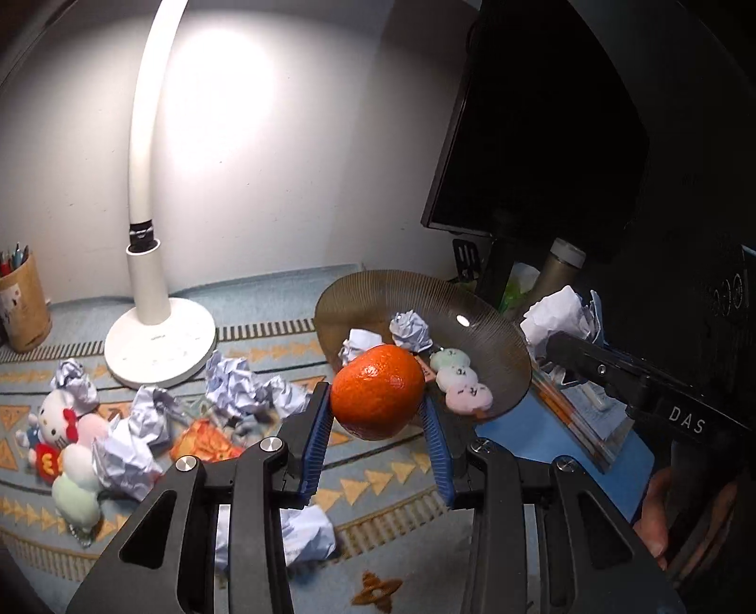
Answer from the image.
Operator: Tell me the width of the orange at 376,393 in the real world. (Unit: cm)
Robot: Probably around 3.6 cm.
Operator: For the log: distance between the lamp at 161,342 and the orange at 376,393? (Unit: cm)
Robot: approx 30.7 cm
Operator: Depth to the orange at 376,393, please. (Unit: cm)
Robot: Its depth is about 9.6 cm.
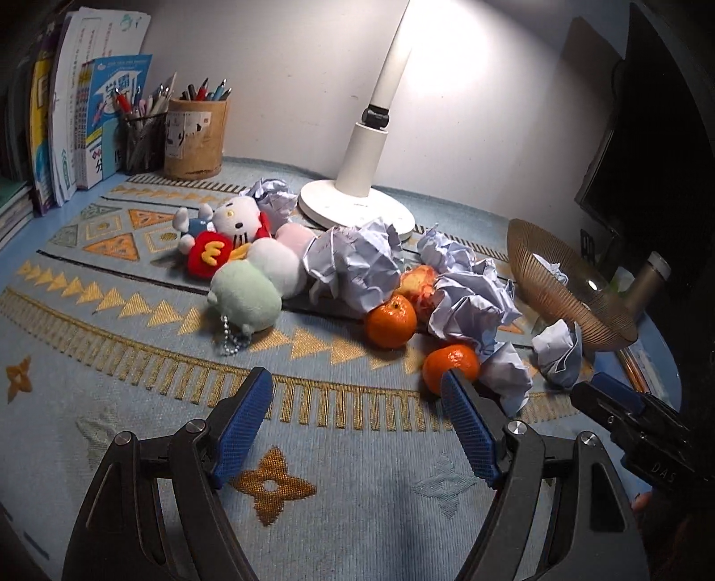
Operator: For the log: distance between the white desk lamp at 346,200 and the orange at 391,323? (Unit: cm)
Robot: approx 21.7 cm
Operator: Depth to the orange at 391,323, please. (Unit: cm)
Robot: Its depth is about 18.3 cm.
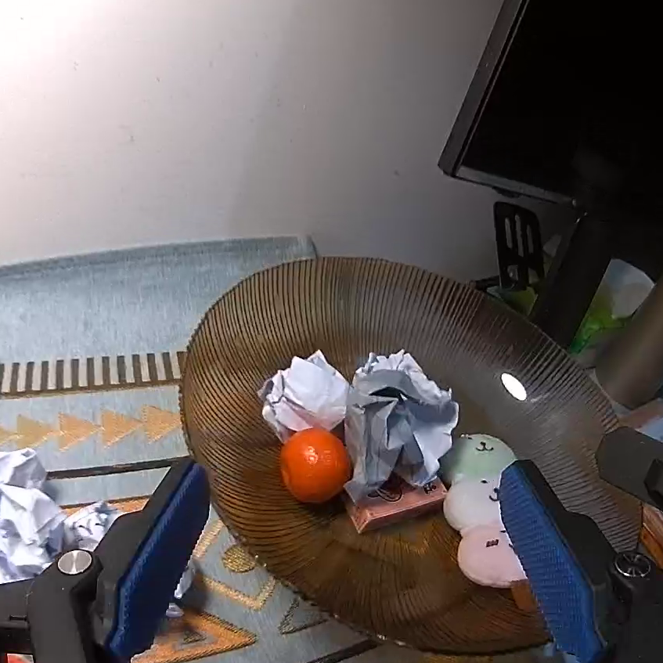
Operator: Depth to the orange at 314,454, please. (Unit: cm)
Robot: Its depth is about 23.7 cm.
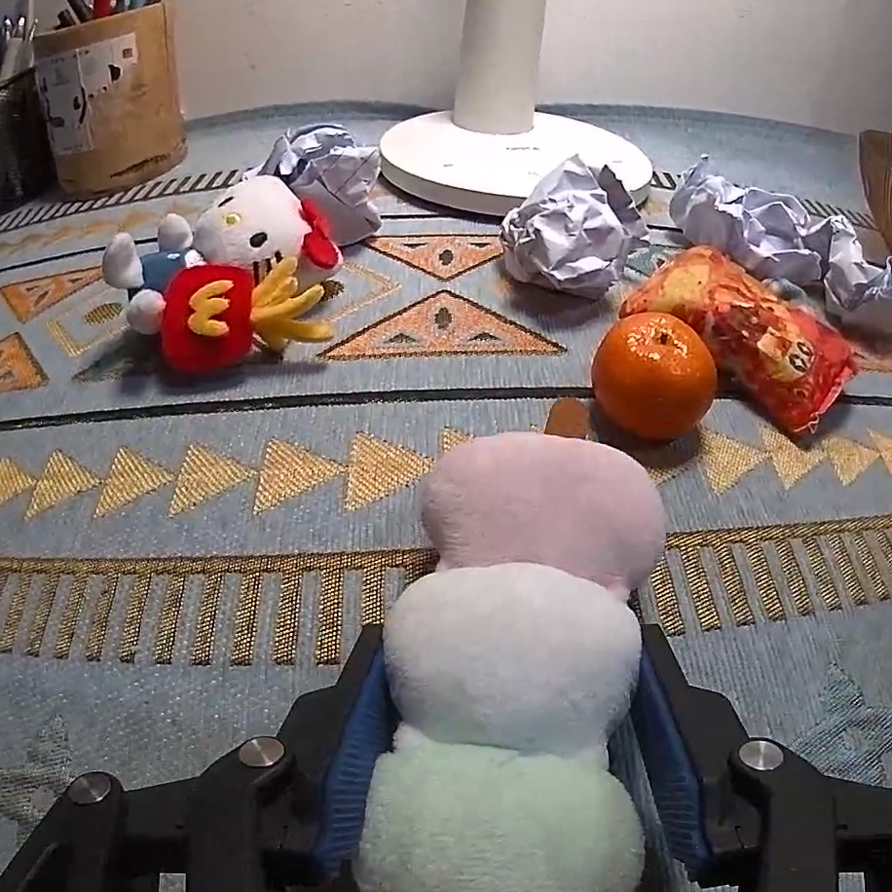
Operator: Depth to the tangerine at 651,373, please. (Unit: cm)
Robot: Its depth is about 16.4 cm.
